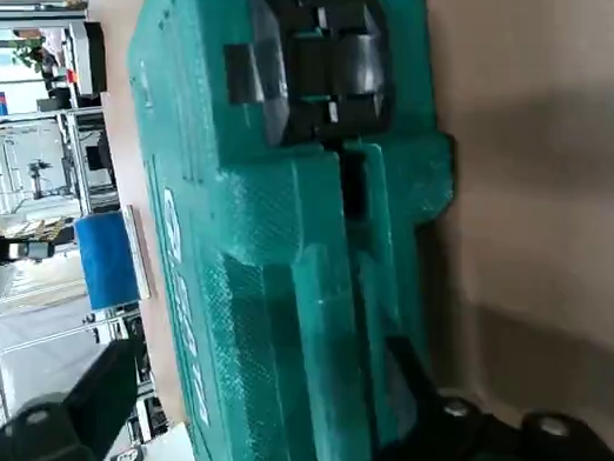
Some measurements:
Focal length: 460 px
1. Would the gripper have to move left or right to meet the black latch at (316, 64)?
right
